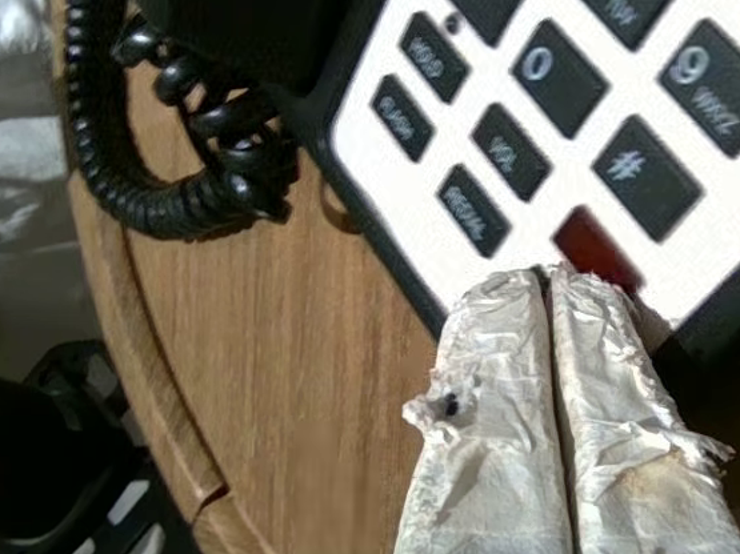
[request] Is the red key at column 591, row 245 further back in the scene than the spot at pixel column 395, row 474? Reply YES or NO. If something is missing from the image, reply "missing".
[reply] NO
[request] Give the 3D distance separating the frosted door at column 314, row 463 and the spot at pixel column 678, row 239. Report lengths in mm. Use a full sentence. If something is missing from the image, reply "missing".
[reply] missing
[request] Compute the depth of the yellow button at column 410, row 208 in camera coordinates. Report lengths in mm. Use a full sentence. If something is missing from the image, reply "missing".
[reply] missing
